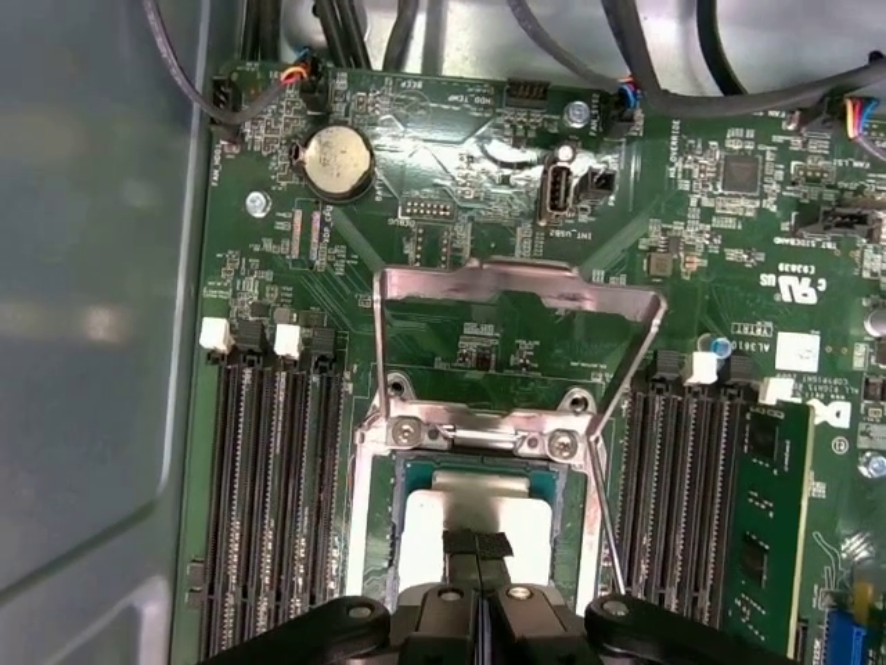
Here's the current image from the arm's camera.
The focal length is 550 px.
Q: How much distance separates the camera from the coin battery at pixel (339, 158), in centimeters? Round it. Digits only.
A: 16
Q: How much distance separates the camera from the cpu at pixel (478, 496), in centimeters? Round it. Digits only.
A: 16
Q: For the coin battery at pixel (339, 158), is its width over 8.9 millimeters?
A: yes
